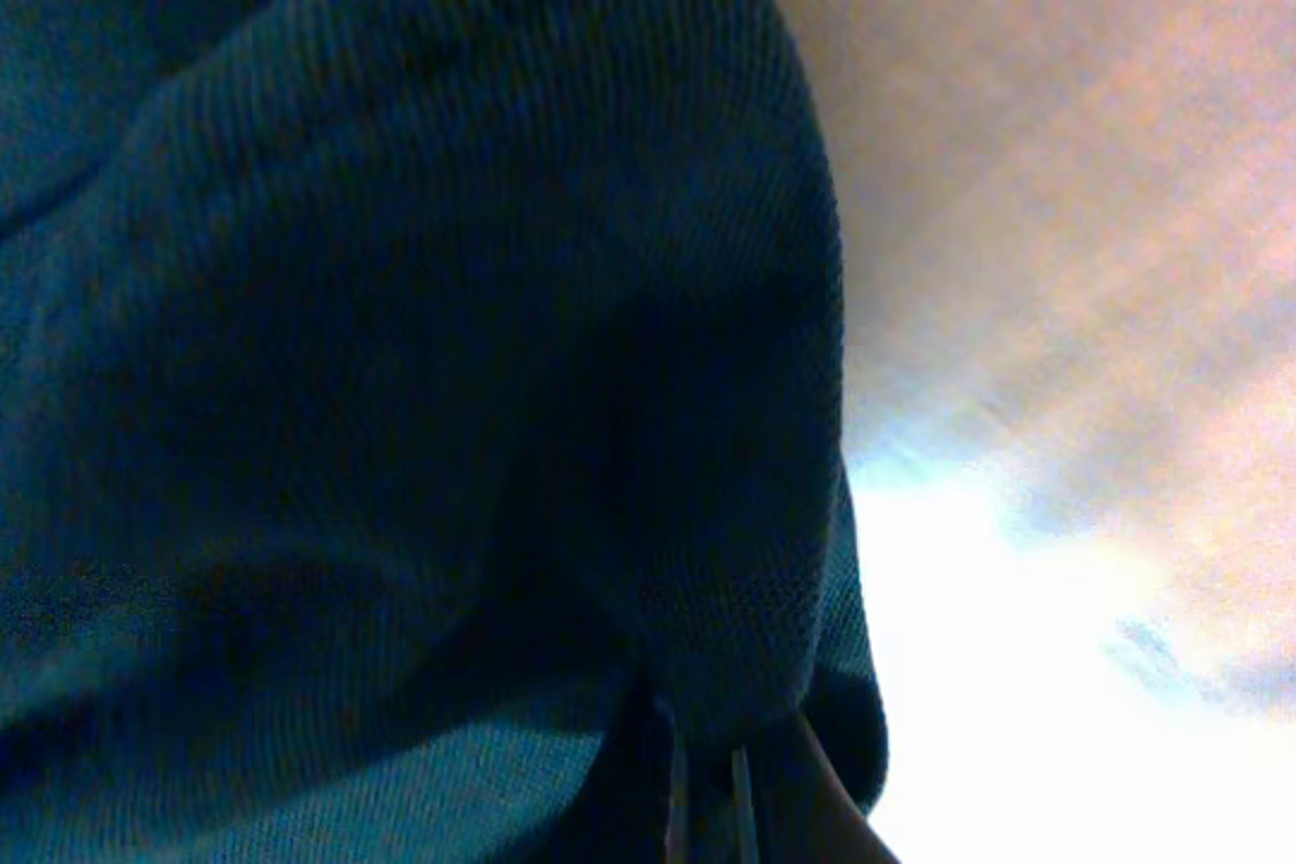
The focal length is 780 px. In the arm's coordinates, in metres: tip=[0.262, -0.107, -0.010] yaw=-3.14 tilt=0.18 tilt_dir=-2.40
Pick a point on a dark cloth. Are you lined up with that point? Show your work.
Dark cloth: at (426, 382)
Going straight down, the gripper lands at: (696, 673)
Gap right in the picture: about -0.031 m
Gap up in the picture: about 0.039 m
Picture right, in the arm's axes = (cos(yaw), sin(yaw)) = (cos(-3.14), sin(-3.14)) = (-1.000, -0.002)
Picture up, in the arm's axes = (-sin(yaw), cos(yaw)) = (0.002, -1.000)
Move = gap right * picture right + gap up * picture up = -0.031 * (-1.000, -0.002) + 0.039 * (0.002, -1.000) = (0.031, -0.039) m
Target = tip + move = (0.262, -0.107) + (0.031, -0.039) = (0.293, -0.146) m
Distance to move = sqrt(0.031^2 + (-0.039)^2) = 0.050 m
Lined up (within 0.02 m)? 0.050 >= 0.02, so no
